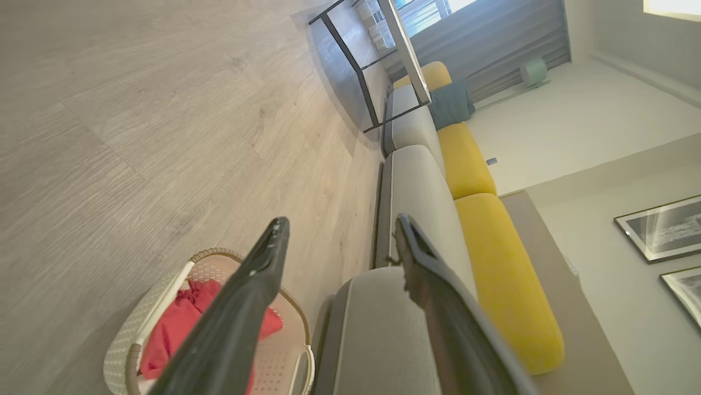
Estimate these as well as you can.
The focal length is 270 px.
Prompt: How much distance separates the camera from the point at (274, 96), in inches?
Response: about 38.2 inches

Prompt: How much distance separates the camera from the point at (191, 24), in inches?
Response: about 28.5 inches

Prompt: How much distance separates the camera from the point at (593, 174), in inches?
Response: about 88.3 inches

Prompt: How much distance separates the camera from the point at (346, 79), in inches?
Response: about 72.2 inches

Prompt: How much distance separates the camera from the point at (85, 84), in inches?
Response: about 17.8 inches

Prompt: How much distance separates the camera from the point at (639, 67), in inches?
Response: about 109.1 inches

